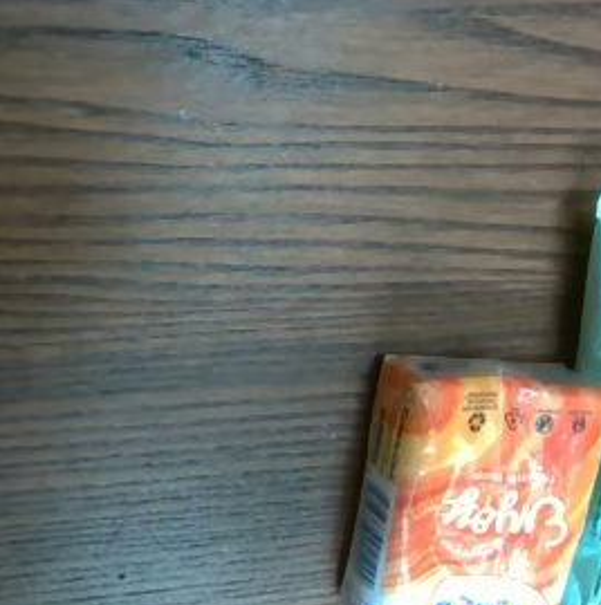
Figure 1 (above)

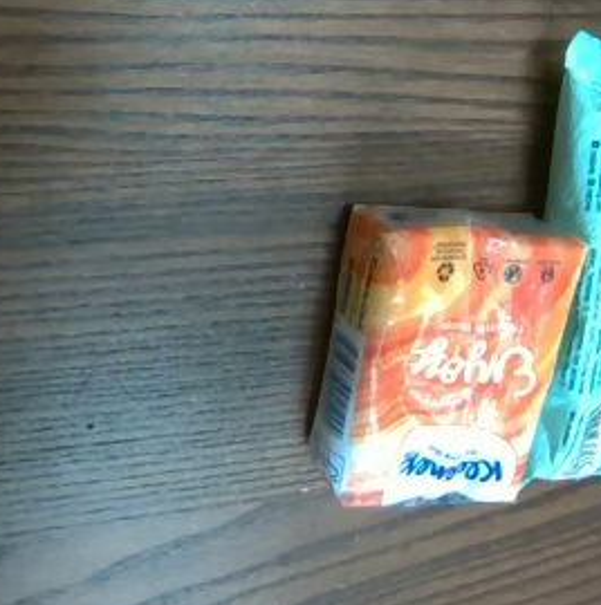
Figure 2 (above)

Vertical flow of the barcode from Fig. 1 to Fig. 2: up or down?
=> up
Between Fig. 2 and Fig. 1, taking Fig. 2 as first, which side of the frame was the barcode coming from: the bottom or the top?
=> the top
